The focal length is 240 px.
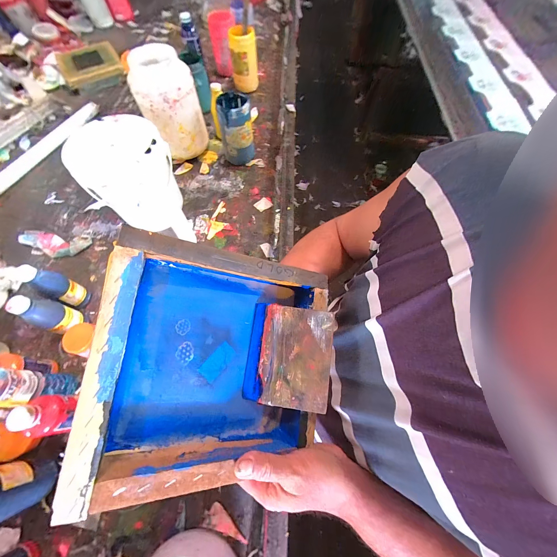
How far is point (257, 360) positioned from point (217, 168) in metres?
0.662

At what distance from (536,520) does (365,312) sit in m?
0.194

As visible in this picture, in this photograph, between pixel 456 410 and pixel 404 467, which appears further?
pixel 404 467

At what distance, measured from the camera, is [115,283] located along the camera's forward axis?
22.1 cm

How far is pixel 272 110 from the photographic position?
0.902m

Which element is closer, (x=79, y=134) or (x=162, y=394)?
(x=162, y=394)

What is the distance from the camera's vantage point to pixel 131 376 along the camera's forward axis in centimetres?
25.4

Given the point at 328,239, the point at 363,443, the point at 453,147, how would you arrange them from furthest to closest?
the point at 328,239 > the point at 363,443 > the point at 453,147

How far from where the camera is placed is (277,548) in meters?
0.400

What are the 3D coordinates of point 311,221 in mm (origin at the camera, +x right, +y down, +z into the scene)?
(252, -436, 1823)

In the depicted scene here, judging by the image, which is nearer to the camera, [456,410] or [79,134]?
[456,410]

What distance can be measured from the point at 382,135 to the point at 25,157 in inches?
84.95

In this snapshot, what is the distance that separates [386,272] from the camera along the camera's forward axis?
0.903 feet

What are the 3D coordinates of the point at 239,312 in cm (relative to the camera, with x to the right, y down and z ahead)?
(-5.2, 4.5, 31.6)

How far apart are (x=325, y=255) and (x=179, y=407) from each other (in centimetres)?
30.7

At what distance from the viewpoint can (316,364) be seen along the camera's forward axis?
289mm

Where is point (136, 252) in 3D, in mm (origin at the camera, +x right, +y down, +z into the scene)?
(-137, -25, 231)

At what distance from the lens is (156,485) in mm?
219

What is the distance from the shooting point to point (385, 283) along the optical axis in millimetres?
275

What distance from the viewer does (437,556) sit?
10.09 inches

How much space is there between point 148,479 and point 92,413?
0.079 m

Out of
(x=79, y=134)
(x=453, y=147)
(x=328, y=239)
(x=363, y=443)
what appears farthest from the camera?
(x=79, y=134)

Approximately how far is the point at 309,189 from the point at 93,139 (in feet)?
5.201
